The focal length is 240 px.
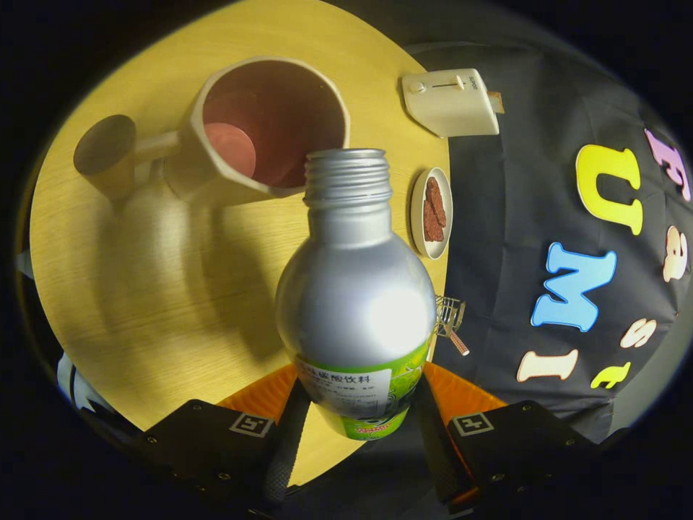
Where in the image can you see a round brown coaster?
(106,144)

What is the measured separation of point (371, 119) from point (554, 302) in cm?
79.4

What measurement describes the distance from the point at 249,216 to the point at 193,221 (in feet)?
0.167

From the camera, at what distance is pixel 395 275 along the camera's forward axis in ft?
0.247

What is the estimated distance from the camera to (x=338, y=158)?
0.068 meters

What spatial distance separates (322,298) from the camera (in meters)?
0.072

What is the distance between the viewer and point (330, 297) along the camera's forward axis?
7.1cm

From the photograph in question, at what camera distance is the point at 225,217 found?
0.176 metres

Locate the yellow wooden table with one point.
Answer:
[143,289]

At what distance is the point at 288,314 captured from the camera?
3.10 inches

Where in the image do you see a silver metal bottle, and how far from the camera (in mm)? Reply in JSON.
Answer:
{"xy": [354, 289], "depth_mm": 71}

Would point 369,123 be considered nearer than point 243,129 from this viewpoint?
No

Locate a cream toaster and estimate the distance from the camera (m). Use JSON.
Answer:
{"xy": [452, 101], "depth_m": 0.289}

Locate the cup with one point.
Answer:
(266, 130)

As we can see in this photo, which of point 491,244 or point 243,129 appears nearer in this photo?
point 243,129

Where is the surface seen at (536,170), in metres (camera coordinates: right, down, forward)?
(0.575, -0.332, 0.500)

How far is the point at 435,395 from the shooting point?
0.294 feet

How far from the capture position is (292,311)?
77mm

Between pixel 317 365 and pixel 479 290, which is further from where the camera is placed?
pixel 479 290

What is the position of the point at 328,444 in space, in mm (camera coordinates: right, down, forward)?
(-42, 367, 289)

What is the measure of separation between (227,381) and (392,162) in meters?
0.403

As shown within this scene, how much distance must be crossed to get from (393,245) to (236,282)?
15.6 cm

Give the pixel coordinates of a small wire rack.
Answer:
(450,318)
